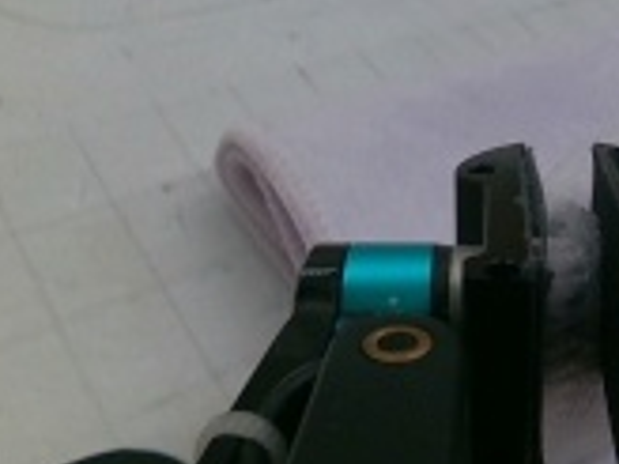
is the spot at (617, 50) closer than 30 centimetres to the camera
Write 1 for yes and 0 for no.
1
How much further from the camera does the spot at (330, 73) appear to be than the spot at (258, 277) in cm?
The spot at (330, 73) is farther from the camera than the spot at (258, 277) by 4.6 centimetres.
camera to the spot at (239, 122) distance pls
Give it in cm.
In camera coordinates, the spot at (239, 122) has a depth of 20.7 centimetres.
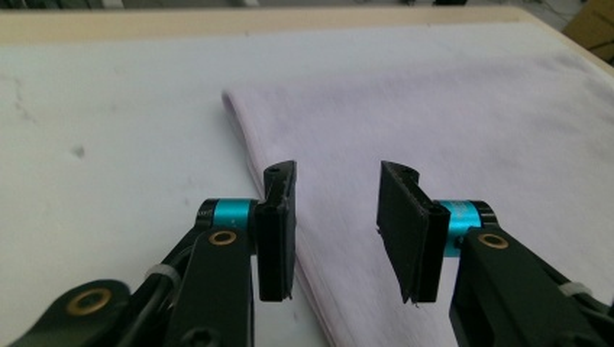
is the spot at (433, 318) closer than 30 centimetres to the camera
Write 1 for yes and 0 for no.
1
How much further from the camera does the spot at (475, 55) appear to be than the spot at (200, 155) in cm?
The spot at (475, 55) is farther from the camera than the spot at (200, 155) by 14.7 centimetres.
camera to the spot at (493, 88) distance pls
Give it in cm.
In camera coordinates, the spot at (493, 88) has a depth of 27.8 centimetres.
